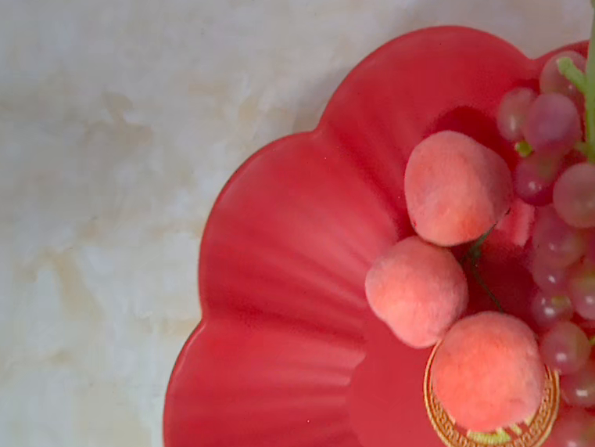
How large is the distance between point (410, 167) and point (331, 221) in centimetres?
4.8

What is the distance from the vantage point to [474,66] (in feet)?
0.630

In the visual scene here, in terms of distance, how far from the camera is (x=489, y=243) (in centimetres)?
21.8

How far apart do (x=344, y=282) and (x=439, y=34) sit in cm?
10.8

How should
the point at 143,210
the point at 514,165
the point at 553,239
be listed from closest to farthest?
the point at 553,239 → the point at 514,165 → the point at 143,210

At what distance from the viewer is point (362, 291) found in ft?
0.807

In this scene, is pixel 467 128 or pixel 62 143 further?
pixel 62 143

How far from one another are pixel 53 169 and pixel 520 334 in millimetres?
320

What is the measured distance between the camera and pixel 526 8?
0.232m

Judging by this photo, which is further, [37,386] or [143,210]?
[37,386]

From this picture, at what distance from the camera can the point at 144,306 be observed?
1.080 feet

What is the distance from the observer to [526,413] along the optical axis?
0.571 feet

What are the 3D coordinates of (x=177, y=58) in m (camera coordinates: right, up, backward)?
(-0.062, 0.087, -0.349)

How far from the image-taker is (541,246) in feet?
0.535

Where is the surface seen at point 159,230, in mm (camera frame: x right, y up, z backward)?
(-72, -6, -333)

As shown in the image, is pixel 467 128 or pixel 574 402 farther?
pixel 467 128

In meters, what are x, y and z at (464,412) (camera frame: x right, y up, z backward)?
(0.061, -0.065, -0.180)

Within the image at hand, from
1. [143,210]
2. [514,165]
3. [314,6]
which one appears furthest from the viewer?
[143,210]

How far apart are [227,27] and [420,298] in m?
0.203

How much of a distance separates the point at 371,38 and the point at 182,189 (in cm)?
13.2

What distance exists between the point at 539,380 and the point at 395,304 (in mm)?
61

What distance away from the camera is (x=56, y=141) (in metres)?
0.396

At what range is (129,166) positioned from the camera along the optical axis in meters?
0.356
